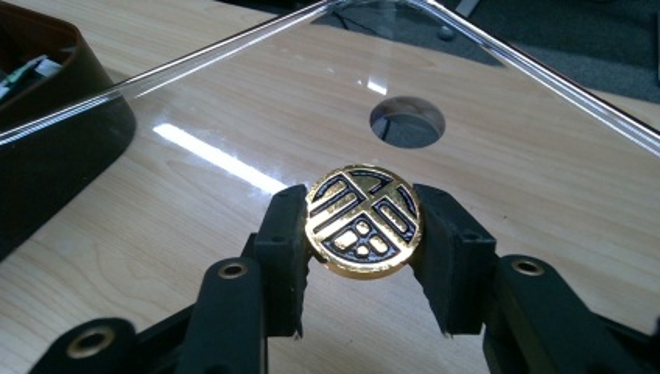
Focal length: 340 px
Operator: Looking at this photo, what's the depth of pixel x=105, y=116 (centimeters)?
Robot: About 20.5 cm from the camera.
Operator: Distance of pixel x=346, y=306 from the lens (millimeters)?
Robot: Depth: 159 mm.
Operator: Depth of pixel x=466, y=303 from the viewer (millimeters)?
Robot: It's roughly 74 mm from the lens.
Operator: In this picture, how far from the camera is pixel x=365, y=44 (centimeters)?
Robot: Looks like 28.4 cm.
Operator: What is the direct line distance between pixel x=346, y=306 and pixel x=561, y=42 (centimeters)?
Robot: Around 165.0 cm, point to point.
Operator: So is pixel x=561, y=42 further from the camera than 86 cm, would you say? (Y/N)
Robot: Y.
